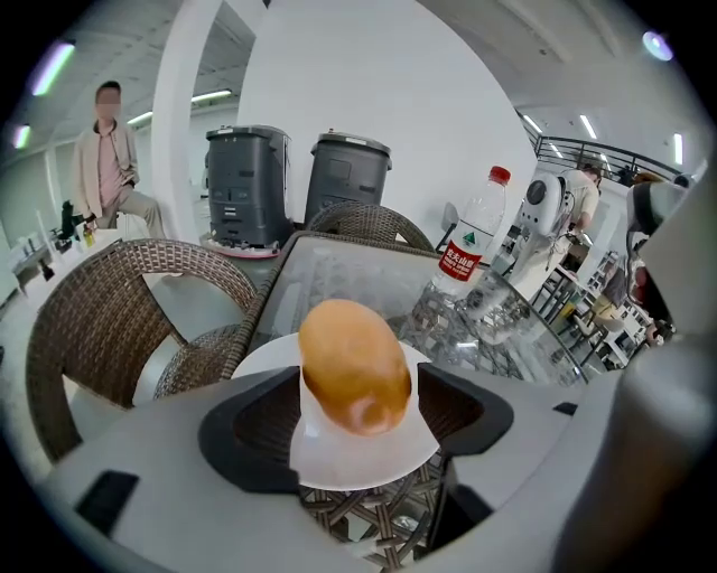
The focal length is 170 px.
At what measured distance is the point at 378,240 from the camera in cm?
74.6

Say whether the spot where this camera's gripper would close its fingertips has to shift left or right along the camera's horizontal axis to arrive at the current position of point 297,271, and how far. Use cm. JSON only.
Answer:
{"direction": "left", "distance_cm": 9.9}

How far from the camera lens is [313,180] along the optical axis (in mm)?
1060

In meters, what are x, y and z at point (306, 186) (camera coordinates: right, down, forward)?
(-0.556, -1.038, 1.594)

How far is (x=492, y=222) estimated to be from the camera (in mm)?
203

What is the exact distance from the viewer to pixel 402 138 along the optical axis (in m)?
1.40

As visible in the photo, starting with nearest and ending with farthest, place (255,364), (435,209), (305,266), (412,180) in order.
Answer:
(255,364), (305,266), (412,180), (435,209)

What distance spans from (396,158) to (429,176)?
446 mm

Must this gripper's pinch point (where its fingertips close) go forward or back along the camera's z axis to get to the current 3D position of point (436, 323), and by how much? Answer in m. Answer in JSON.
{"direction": "forward", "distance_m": 0.119}

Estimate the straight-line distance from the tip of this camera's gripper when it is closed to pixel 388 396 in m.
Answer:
0.04

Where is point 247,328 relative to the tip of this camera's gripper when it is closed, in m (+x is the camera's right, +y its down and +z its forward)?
(-0.115, -0.011, 0.032)

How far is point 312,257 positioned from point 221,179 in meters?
1.28

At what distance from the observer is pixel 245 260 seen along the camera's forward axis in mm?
1191

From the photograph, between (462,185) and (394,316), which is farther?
(462,185)

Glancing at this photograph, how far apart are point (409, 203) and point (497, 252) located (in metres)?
1.58

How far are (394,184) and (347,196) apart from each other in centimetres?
90.2

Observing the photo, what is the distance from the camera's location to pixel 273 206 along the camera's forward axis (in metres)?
1.19

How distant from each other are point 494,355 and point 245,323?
1.074 ft

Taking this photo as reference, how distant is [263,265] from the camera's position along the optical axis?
3.961ft

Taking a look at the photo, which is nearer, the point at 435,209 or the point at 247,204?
the point at 247,204

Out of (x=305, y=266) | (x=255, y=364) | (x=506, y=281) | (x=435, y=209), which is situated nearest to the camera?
(x=255, y=364)

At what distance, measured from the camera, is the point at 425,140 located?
4.667ft

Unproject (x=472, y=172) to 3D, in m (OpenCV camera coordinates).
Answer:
(1.405, -1.392, 1.644)

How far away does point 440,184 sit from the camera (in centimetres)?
171.5

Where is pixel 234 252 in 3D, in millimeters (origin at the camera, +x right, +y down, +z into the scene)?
(-989, -256, 1156)

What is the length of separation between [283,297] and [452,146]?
2.33 meters

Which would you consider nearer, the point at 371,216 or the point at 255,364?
the point at 255,364
